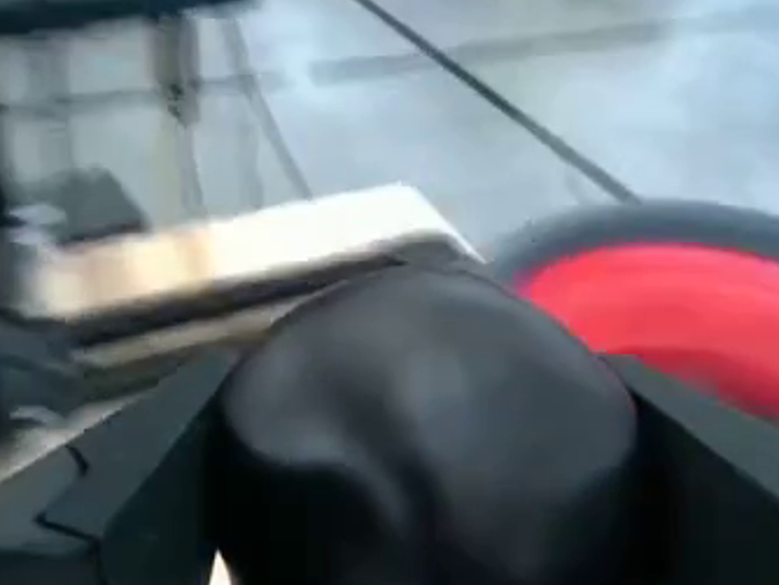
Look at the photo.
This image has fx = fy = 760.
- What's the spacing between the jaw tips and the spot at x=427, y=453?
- around 2.9 centimetres
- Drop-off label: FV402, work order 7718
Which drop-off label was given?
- The drop-off label is FV402.
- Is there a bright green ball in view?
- No, there's no bright green ball in view.
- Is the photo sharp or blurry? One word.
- Blurry
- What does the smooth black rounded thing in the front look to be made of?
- Smooth rubber or plastic
